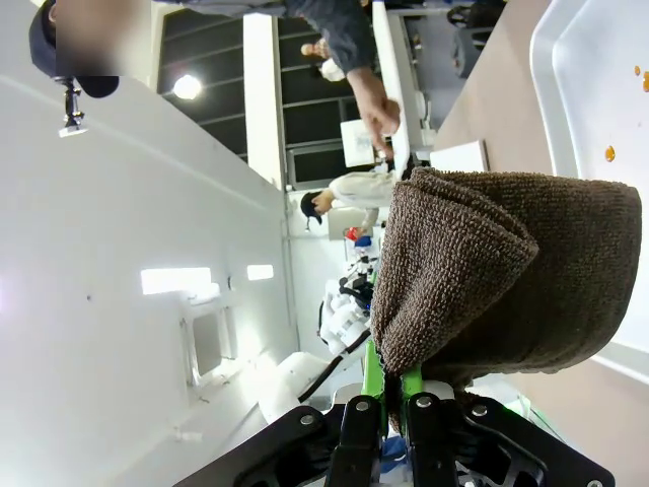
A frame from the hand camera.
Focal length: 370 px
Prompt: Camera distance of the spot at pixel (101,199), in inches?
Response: Looks like 77 in.

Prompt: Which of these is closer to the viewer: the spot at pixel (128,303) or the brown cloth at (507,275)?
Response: I'd say the brown cloth at (507,275).

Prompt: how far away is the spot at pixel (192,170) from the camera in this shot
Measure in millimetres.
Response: 3232 mm from the camera.

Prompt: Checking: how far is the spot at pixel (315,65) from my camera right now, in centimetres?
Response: I'd estimate 623 cm.

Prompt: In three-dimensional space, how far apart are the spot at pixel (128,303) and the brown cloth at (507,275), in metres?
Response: Around 2.42 m, point to point.

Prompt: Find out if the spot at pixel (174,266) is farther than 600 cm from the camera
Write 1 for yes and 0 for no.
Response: 0

